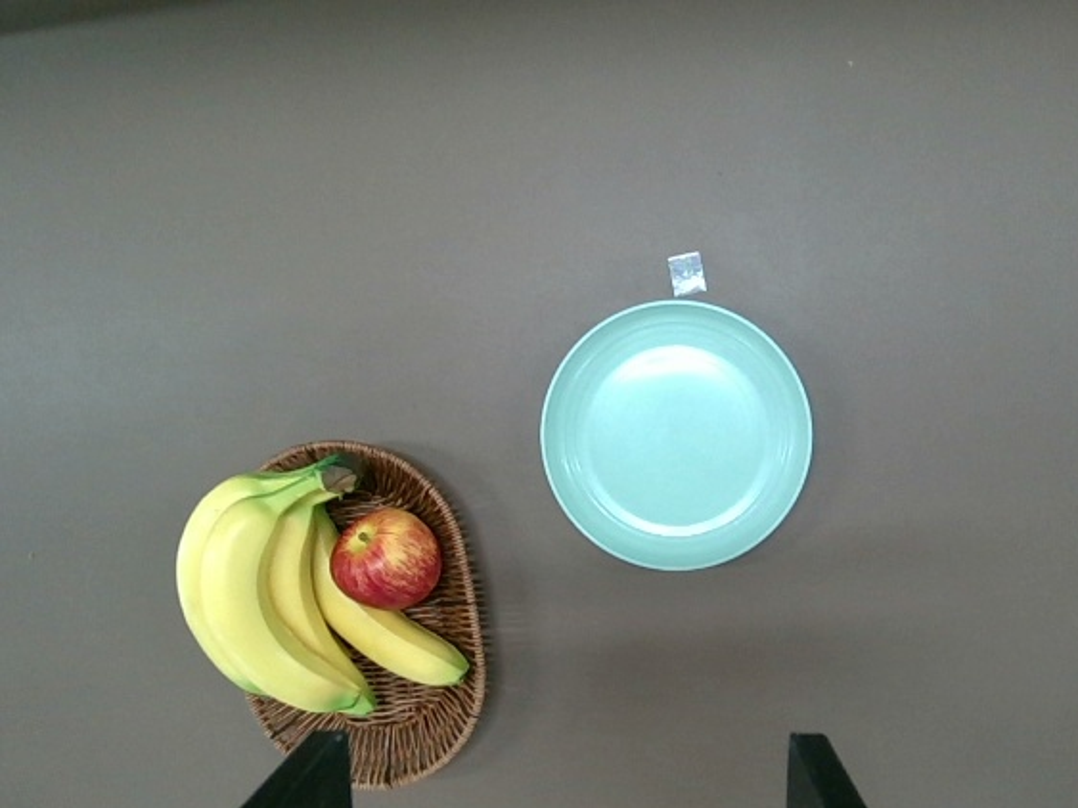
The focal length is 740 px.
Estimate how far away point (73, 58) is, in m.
0.588
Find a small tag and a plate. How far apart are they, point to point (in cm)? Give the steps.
Small tag: pixel (686, 272), depth: about 55.0 cm
Plate: pixel (674, 420), depth: about 55.7 cm
Difference across the image: about 10.9 cm
Depth difference = 55.7 - 55.0 = 0.7 cm
Total distance = sqrt(difference across the image^2 + depth difference^2) = sqrt(10.9^2 + 0.7^2) = 10.9 cm
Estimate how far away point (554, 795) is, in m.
0.603
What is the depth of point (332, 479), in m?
0.519
